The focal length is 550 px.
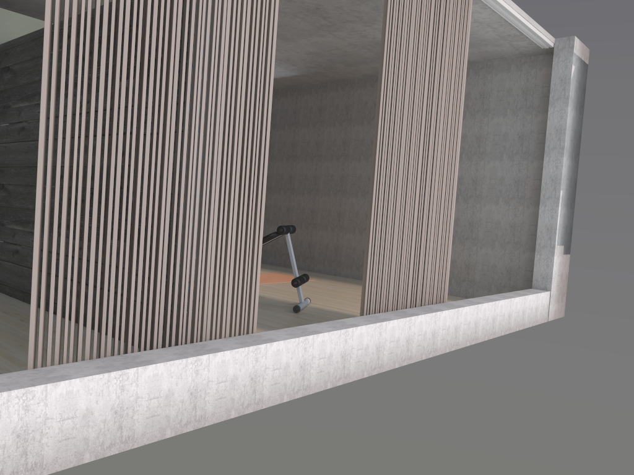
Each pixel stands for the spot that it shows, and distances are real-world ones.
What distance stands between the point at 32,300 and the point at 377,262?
213 centimetres

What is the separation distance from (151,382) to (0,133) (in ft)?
12.1

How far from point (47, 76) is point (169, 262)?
34.4 inches

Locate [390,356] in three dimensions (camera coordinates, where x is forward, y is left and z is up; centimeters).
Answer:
(338, -46, -73)

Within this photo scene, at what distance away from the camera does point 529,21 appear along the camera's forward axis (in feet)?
16.5

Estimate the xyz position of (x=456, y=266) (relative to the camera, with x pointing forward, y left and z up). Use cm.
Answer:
(658, -167, -34)

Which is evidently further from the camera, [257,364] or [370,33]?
[370,33]

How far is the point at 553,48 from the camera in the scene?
5714mm

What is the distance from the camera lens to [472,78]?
648cm

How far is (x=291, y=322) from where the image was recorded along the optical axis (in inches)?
172

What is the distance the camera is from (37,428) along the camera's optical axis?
1.79 metres

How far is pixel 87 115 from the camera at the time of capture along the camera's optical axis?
3732 mm

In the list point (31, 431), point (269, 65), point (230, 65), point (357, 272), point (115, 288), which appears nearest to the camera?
point (31, 431)

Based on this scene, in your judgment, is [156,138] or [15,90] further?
[15,90]

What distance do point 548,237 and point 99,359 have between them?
4723 mm

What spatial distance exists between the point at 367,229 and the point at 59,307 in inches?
78.1

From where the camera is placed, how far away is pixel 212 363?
233 centimetres

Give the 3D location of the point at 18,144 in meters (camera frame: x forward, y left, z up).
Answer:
(4.49, 2.44, 0.76)

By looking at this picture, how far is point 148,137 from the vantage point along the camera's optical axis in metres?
2.24

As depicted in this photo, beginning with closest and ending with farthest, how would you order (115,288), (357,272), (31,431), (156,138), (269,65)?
1. (31,431)
2. (269,65)
3. (156,138)
4. (115,288)
5. (357,272)

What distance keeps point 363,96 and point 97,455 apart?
634 centimetres

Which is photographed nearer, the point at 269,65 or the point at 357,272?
the point at 269,65

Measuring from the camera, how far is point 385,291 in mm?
3651
